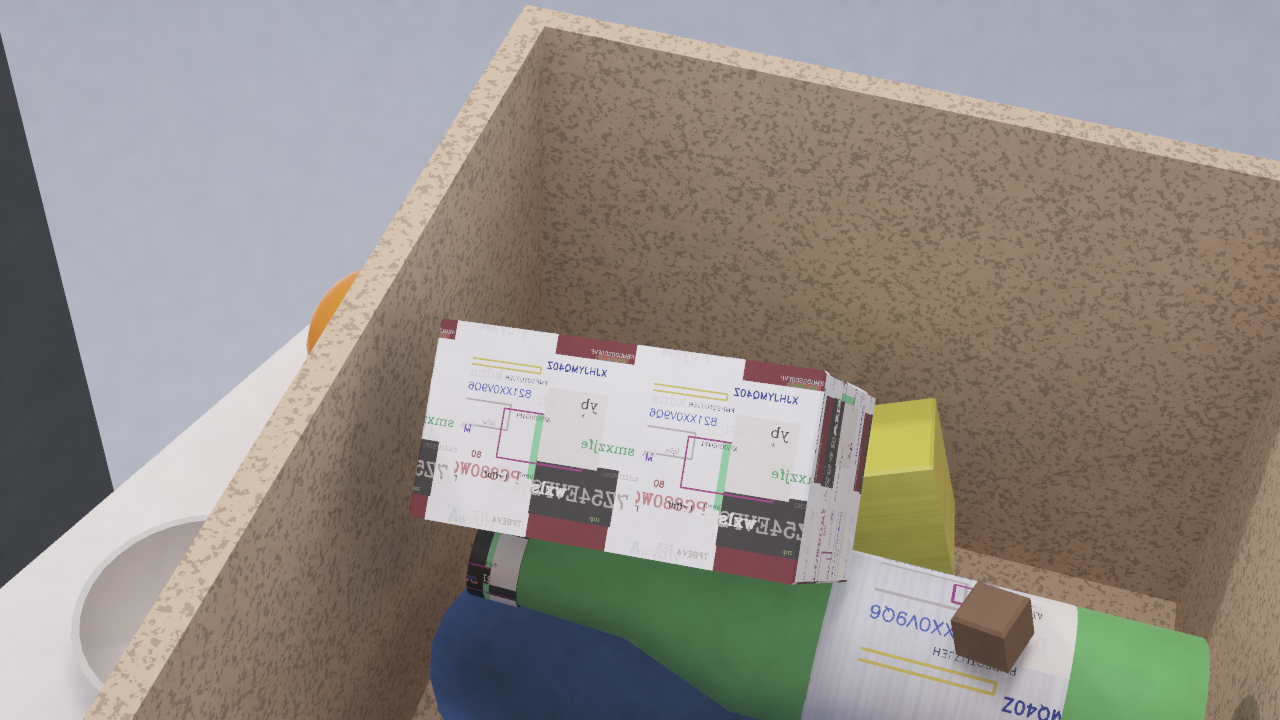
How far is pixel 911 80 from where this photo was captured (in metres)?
2.169

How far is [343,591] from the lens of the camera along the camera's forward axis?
0.534 m

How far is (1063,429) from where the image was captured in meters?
0.668

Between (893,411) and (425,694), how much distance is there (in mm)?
210

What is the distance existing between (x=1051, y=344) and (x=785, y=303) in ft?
0.331

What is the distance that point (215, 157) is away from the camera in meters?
1.989

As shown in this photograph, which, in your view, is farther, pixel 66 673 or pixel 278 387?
pixel 278 387

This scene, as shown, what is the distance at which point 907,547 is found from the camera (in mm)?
615

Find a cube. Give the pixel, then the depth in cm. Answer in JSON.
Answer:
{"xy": [992, 626], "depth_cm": 50.2}

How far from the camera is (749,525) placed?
0.464m

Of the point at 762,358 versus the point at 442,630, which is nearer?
the point at 442,630

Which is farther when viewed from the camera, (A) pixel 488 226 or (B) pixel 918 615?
(A) pixel 488 226

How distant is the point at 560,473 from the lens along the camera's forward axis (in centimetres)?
48.3

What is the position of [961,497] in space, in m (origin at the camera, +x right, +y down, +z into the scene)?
(0.132, 0.057, 0.709)

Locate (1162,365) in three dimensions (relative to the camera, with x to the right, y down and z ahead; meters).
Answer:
(0.192, 0.002, 0.633)

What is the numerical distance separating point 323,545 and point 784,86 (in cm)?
22.6

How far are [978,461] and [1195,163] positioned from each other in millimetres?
168

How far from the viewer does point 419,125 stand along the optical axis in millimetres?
2051
